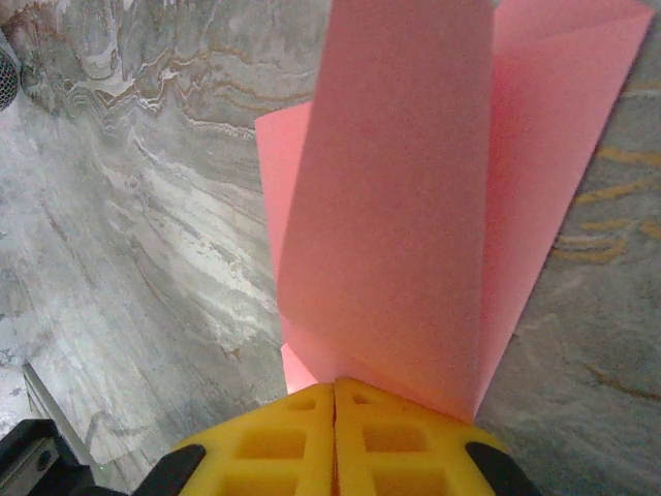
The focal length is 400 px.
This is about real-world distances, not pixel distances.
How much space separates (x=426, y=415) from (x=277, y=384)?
54 millimetres

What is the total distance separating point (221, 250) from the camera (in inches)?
4.86

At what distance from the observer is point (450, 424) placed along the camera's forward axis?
0.228 ft

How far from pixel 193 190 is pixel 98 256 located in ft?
0.40

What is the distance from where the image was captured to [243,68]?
0.328 ft

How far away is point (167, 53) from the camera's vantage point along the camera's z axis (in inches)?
4.92

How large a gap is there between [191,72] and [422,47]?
0.261 ft

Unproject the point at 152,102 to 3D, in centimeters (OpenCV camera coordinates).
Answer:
(-6.2, -5.0, 13.9)

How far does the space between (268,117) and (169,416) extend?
15.1 centimetres

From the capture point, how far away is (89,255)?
0.23 meters

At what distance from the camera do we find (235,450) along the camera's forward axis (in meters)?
0.06

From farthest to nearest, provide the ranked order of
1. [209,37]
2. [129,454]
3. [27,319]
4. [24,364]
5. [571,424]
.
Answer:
[24,364], [27,319], [129,454], [209,37], [571,424]

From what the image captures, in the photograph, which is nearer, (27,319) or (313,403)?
(313,403)

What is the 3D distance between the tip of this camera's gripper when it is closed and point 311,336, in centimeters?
1.6

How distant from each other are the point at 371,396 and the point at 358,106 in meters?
0.06

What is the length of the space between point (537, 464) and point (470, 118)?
5.7 centimetres

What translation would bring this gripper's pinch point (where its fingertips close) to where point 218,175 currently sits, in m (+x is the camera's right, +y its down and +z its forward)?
(-0.034, -0.057, 0.023)

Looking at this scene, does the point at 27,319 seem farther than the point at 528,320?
Yes

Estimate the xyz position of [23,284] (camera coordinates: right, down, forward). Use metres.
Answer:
(-0.335, 0.039, 0.433)

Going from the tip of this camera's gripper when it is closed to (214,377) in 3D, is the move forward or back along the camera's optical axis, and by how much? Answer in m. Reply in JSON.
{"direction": "forward", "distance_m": 0.050}

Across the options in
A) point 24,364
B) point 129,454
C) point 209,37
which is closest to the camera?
point 209,37

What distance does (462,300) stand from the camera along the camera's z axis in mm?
68

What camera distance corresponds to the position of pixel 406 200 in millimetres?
71

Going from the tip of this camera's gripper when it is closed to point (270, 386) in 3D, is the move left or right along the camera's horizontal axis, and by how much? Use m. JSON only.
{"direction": "left", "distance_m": 0.019}

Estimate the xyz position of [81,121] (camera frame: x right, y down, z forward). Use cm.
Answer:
(-12.3, -6.2, 19.6)

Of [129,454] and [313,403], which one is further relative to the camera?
[129,454]

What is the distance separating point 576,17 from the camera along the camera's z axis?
5.1 centimetres
